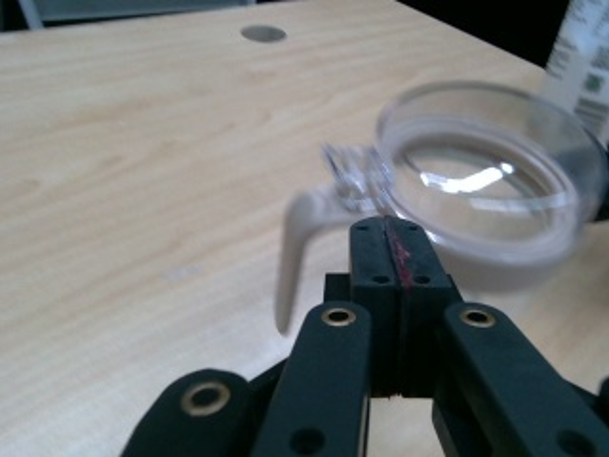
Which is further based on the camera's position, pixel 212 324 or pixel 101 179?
pixel 101 179

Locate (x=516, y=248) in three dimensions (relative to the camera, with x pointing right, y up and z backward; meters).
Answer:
(0.064, -0.006, -0.119)

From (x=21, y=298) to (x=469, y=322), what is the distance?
215 millimetres

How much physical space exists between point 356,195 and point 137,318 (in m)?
0.14

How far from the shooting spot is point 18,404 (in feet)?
0.57

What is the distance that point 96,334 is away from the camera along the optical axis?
0.20 metres

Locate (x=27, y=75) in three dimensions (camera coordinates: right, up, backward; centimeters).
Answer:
(-22.5, 12.5, -35.8)

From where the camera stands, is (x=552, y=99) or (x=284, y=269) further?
(x=552, y=99)

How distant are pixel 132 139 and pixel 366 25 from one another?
0.34 metres

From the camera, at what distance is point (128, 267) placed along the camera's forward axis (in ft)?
0.74

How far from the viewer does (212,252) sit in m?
0.23

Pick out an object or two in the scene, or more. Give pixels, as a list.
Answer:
- jar [493, 185]

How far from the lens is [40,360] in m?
0.19

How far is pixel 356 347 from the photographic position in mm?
63

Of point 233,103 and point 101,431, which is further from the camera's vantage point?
point 233,103

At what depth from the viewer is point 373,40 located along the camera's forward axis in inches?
18.67

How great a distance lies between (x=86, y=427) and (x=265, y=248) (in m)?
0.12

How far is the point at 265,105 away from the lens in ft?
1.15
